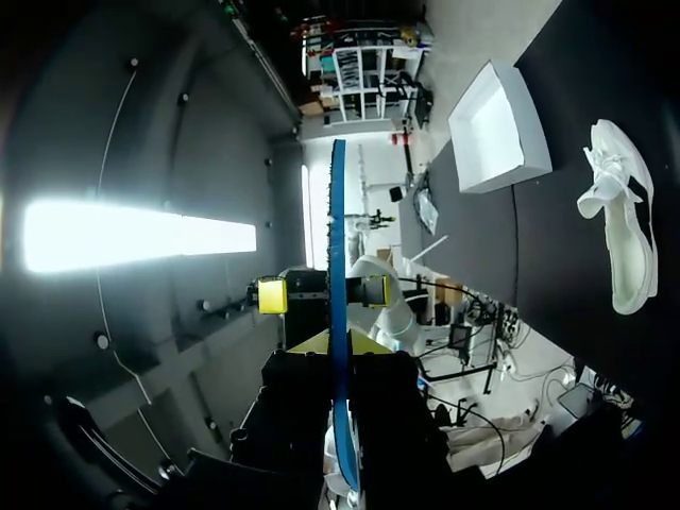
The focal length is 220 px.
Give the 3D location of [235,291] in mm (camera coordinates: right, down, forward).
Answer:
(-1703, 652, 3269)

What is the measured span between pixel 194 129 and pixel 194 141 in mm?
180

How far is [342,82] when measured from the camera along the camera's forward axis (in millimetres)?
3010

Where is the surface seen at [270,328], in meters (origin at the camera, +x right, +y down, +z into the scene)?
(-1.440, 1.567, 4.173)

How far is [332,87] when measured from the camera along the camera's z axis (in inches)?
128.71

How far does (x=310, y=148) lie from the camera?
4766mm

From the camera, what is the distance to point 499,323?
1536 millimetres

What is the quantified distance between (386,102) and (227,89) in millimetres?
3233

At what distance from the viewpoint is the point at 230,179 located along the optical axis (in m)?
3.062

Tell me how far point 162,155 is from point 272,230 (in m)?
3.116

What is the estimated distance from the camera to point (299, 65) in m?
3.202

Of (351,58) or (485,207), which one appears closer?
(485,207)

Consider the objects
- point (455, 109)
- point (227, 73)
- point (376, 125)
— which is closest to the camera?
point (455, 109)

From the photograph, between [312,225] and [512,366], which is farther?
[312,225]

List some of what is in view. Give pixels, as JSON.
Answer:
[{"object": "insole", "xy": [338, 267]}]

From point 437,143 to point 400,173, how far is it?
159.8 centimetres

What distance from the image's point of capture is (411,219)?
202.5 cm

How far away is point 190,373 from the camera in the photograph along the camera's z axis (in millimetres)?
1954
